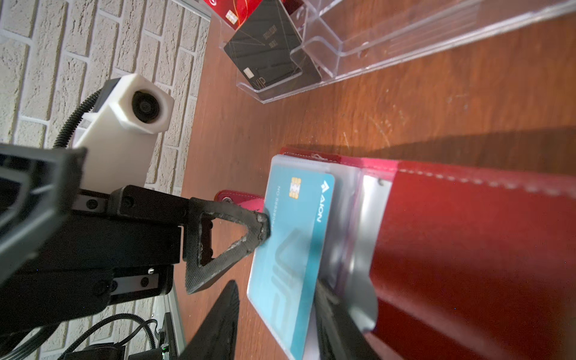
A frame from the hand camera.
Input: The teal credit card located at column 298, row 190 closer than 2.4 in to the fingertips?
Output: Yes.
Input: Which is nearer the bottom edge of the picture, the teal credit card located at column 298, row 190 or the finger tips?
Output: The finger tips.
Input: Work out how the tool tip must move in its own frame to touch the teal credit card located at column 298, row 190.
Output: 0.6 in right / 1.2 in up / 1.4 in forward.
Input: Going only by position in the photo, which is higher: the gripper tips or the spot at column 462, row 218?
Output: The spot at column 462, row 218.
